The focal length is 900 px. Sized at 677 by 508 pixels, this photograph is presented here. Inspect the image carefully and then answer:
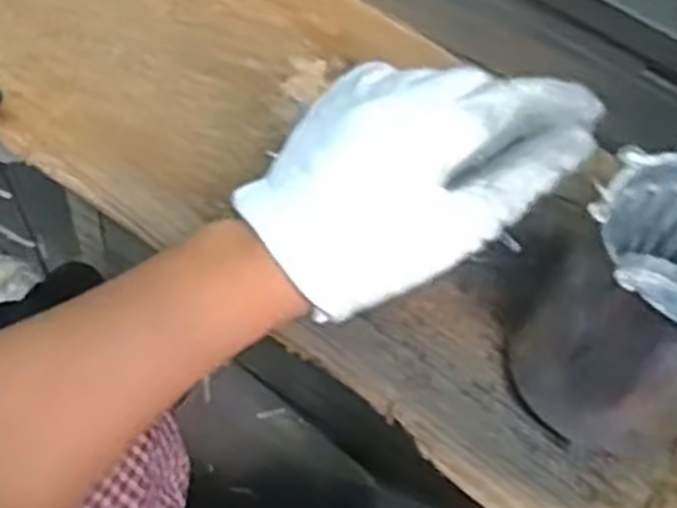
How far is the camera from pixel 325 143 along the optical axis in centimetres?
37.3

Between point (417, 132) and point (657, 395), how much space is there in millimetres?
169

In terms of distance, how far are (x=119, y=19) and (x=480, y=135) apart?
0.259m

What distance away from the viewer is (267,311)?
1.231 feet

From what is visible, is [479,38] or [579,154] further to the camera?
[479,38]

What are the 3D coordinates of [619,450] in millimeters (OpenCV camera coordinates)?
(131, 95, 474)

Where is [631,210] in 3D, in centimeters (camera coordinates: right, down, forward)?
(12.6, -1.9, 44.0)

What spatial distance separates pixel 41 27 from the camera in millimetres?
506

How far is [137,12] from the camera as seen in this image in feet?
1.716

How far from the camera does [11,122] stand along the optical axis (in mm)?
479

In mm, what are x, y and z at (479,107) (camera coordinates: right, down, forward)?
(50, -55, 359)

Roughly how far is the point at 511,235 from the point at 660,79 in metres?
0.104

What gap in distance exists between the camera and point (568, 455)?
0.479 meters

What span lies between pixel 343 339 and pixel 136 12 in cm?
22.6

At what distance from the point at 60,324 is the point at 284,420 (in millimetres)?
793

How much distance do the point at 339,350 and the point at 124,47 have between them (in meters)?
0.213

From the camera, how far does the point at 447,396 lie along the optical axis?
47.8cm

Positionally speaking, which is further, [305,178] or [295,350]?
[295,350]

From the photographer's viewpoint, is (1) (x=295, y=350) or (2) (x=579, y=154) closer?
(2) (x=579, y=154)

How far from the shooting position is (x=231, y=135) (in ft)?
1.654

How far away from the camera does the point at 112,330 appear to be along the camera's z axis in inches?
13.93
